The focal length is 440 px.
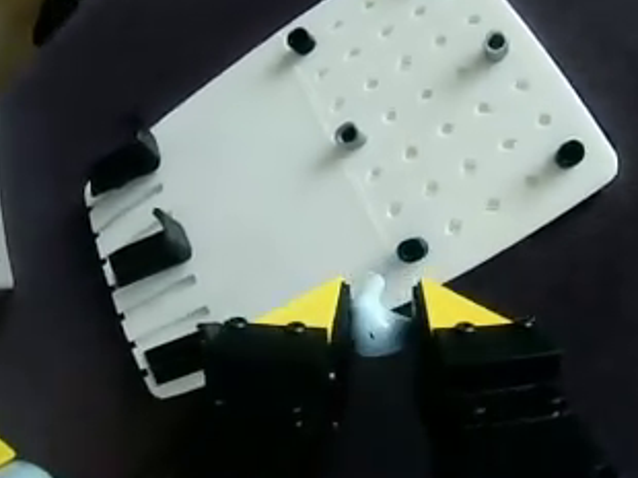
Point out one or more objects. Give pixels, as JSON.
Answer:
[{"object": "small white earbud", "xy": [373, 318]}]

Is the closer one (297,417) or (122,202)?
(297,417)

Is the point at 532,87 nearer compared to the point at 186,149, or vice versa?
the point at 532,87

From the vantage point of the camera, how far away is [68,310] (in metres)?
0.31

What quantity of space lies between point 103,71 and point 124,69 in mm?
29

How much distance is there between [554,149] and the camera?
0.549 feet

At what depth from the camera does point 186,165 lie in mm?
248

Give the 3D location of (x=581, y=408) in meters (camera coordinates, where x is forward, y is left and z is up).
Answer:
(0.170, -0.116, -0.090)

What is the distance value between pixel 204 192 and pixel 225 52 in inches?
3.43

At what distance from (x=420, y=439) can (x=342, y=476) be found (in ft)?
0.17

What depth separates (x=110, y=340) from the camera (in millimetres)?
291

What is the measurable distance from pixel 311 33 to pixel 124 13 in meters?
0.19

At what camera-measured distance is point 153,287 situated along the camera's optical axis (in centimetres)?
26.0

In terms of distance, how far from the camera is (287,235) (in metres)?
0.22

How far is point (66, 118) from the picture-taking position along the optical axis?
1.049ft

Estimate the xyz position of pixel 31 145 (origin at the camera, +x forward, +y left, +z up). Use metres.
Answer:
(0.347, 0.279, 0.067)

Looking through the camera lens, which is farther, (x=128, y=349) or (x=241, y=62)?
(x=128, y=349)

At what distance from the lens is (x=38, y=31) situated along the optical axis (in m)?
1.40
